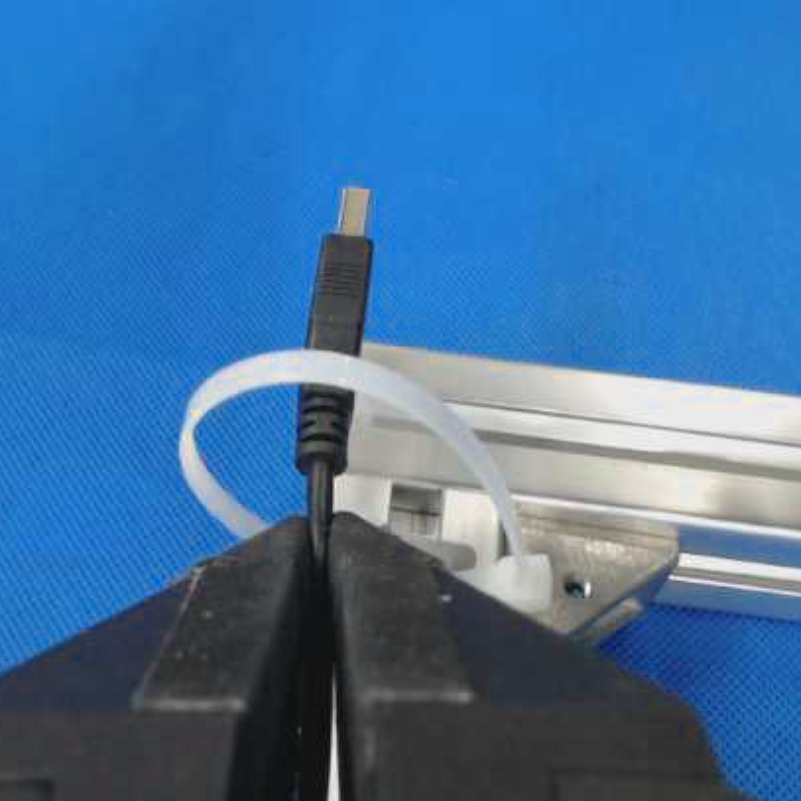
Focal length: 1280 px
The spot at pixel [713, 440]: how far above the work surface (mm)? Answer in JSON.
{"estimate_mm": 29}
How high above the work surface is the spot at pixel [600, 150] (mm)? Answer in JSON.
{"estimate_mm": 0}
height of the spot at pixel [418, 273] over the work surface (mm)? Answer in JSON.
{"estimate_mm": 0}
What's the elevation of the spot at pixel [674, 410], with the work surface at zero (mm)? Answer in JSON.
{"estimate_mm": 29}
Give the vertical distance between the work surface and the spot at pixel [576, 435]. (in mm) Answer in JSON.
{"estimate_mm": 28}
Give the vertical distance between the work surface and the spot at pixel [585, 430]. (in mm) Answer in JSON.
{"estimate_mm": 28}
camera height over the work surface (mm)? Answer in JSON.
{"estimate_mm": 199}
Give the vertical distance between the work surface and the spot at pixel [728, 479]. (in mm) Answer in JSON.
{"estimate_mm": 28}
